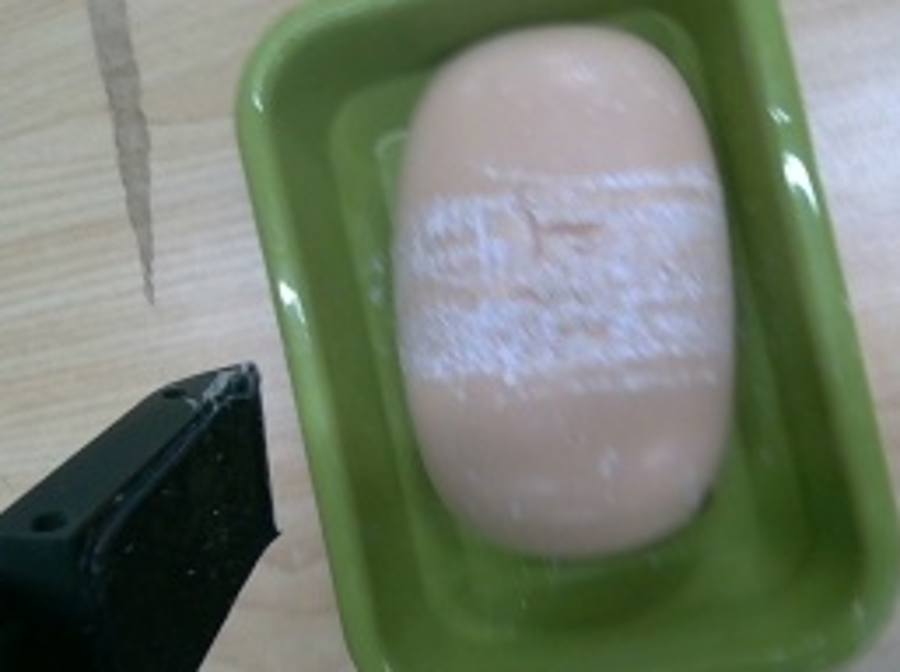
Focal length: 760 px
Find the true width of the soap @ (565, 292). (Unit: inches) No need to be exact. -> 2
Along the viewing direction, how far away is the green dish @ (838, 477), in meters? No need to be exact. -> 0.12
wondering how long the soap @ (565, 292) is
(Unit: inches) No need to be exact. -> 3
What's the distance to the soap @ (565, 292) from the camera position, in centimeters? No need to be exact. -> 12
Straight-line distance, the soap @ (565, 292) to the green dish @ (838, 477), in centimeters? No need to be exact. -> 5
